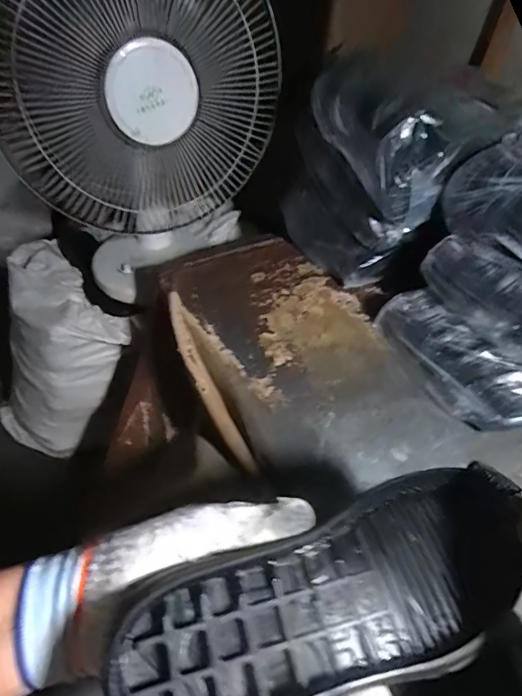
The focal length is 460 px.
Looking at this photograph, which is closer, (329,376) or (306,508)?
(306,508)

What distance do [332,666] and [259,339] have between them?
0.449 meters

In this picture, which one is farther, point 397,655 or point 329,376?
point 329,376

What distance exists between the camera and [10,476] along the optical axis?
1.147 m

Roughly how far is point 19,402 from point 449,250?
3.095 feet

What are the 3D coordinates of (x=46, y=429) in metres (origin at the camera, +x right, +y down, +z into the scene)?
(-0.481, 0.182, 1.023)

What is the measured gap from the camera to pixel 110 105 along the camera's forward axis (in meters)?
0.598

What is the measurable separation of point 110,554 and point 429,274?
508 millimetres

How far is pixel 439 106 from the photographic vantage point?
573 mm

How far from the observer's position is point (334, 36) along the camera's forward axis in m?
0.666

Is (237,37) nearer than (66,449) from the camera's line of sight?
Yes

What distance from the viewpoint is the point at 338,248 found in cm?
72.3

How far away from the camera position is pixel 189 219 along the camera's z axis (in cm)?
78.0

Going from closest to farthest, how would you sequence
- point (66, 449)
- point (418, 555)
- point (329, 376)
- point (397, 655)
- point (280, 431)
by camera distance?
1. point (397, 655)
2. point (418, 555)
3. point (280, 431)
4. point (329, 376)
5. point (66, 449)

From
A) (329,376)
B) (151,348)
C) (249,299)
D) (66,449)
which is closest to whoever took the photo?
(329,376)

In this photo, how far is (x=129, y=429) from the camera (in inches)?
30.68

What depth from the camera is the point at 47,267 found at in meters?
0.910

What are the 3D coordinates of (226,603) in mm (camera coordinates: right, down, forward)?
(-18, 137, 244)

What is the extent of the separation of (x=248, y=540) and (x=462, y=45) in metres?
0.845

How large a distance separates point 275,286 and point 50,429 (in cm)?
63.5

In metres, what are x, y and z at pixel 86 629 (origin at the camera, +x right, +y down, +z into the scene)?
(-0.091, 0.147, 0.236)

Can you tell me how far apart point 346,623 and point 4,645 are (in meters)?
0.184

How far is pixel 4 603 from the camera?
25.2 centimetres
